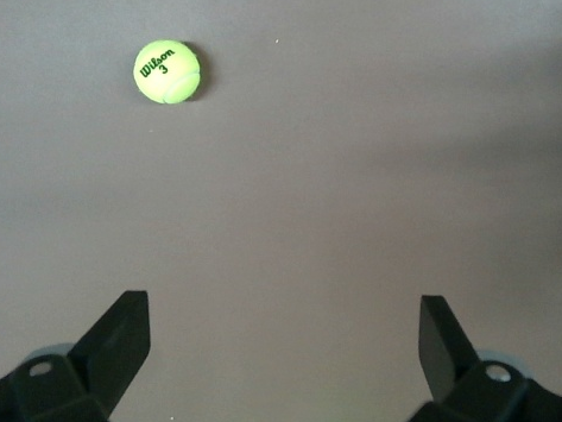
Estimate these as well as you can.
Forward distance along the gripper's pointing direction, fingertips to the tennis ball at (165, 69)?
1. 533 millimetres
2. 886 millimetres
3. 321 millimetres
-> 3. 321 millimetres
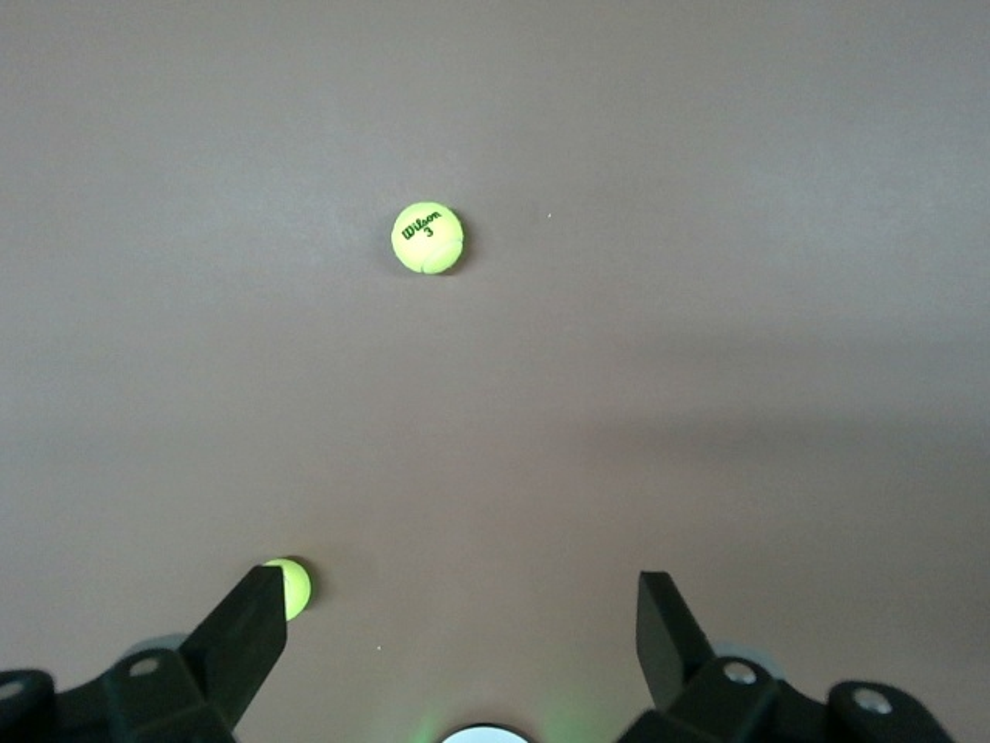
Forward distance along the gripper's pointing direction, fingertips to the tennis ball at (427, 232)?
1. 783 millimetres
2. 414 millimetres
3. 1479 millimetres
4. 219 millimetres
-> 2. 414 millimetres
